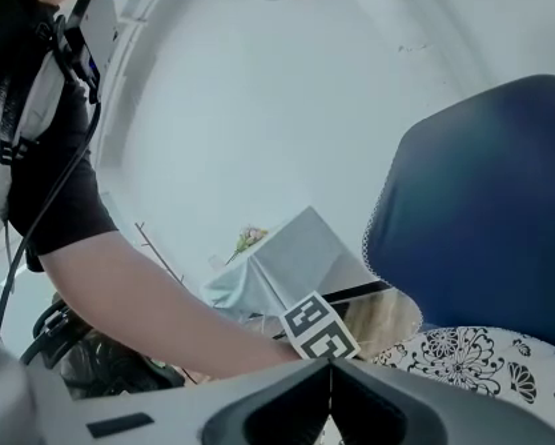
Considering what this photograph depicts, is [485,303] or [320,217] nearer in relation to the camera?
[485,303]

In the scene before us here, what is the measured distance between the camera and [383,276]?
33.7cm

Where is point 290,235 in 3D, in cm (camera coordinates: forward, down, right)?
(108.2, 6.6, 7.0)

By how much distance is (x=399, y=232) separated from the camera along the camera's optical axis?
0.306m

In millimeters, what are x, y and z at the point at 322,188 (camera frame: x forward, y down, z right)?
(1211, -211, 267)

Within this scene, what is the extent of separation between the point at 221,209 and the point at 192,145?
58.4cm

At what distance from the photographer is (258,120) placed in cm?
128.6

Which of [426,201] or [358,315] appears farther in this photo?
[358,315]

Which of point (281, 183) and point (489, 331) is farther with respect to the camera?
point (281, 183)

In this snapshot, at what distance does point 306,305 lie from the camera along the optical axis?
246mm

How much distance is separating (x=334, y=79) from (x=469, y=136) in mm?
1009

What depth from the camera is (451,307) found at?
25.5 centimetres

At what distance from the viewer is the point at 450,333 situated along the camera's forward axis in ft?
0.753

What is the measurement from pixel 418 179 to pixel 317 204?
99.9cm

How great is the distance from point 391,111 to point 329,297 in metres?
1.309

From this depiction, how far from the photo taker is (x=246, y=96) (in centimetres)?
127.5

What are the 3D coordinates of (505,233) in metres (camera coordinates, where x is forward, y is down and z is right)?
(0.160, -0.002, 0.291)

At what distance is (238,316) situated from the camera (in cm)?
105.3

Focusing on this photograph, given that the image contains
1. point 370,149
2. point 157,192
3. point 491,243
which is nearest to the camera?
point 491,243

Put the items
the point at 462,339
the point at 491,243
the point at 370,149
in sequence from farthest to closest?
1. the point at 370,149
2. the point at 462,339
3. the point at 491,243

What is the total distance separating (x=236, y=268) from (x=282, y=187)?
2.110 feet

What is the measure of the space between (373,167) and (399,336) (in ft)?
3.117

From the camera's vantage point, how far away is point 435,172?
242 millimetres
